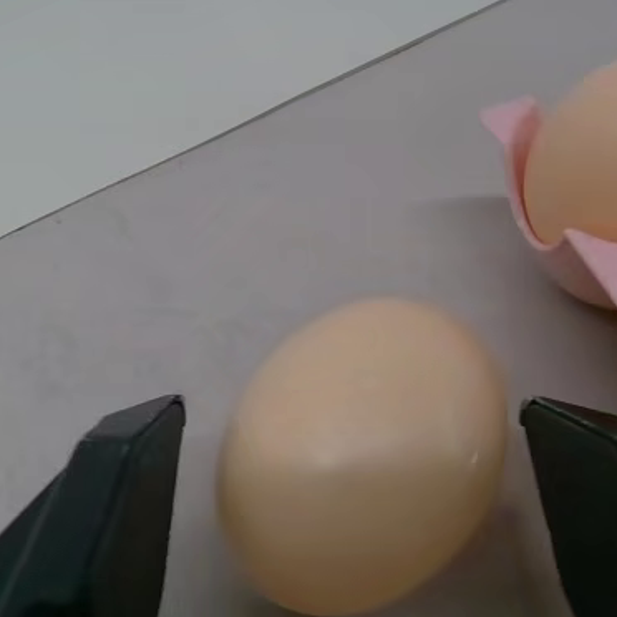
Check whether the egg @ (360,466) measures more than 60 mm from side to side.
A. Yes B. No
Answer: B
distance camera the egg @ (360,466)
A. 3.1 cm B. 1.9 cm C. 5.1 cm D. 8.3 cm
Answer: D
